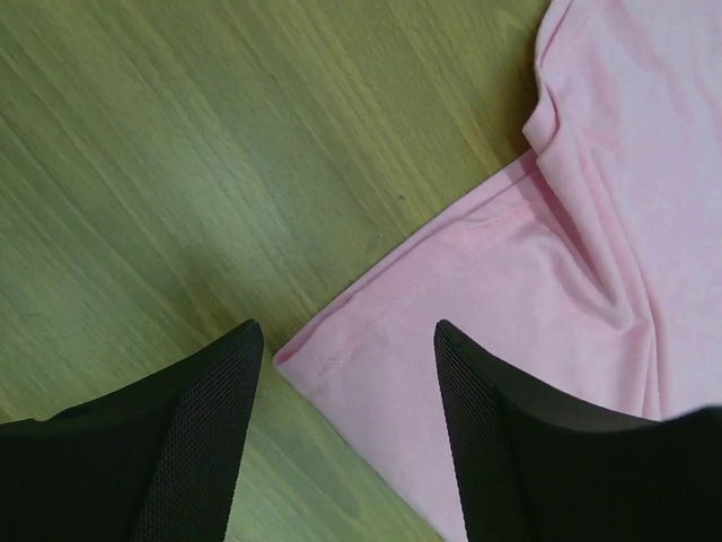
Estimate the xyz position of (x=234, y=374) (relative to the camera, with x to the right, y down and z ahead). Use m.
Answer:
(-0.035, 0.027, 0.120)

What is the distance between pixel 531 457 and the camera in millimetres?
66

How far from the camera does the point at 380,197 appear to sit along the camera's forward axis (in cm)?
20.6

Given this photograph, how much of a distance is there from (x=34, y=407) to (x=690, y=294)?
1.152 feet

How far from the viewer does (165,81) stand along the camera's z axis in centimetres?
17.5

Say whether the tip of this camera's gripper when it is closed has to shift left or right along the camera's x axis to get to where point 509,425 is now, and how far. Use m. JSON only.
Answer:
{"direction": "right", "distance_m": 0.031}

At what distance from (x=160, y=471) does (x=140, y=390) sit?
0.018m

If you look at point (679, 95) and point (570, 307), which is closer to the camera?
point (570, 307)

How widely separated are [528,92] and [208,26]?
161 millimetres

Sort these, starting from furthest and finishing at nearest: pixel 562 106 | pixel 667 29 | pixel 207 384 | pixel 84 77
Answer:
1. pixel 667 29
2. pixel 562 106
3. pixel 84 77
4. pixel 207 384

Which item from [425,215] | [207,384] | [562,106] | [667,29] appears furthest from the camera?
[667,29]

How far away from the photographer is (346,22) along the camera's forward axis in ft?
0.653

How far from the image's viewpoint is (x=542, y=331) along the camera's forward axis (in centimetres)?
23.9

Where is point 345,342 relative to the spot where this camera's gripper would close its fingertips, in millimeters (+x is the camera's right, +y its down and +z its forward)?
(-2, 11, 49)

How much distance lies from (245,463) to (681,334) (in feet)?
0.883

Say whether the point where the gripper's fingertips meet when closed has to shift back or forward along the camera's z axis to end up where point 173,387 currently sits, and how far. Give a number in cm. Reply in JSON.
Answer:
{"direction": "back", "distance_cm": 6.0}

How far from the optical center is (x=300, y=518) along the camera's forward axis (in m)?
0.197

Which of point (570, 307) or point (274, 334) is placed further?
point (570, 307)

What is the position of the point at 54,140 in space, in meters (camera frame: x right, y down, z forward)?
(-0.115, -0.050, 0.162)

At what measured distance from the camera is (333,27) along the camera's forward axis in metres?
0.197

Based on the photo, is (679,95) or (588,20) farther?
(679,95)

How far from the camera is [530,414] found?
0.073 m

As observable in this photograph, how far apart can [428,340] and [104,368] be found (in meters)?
0.139

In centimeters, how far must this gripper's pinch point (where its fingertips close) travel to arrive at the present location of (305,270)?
5.4

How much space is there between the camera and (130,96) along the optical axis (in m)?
0.171

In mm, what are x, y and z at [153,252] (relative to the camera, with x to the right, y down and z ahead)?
(-83, -10, 175)

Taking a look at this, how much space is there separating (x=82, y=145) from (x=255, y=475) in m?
0.150
